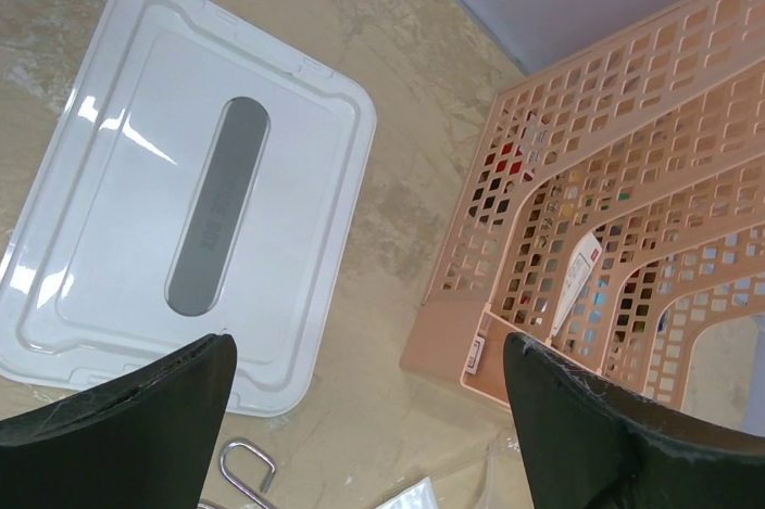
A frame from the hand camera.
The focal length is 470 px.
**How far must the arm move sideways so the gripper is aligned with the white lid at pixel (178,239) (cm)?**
14 cm to the left, roughly.

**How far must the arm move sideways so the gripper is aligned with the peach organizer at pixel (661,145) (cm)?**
24 cm to the right, roughly.

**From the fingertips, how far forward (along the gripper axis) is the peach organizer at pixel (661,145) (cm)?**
I'd say 27 cm.

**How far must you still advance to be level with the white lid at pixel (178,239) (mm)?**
Around 153 mm forward.

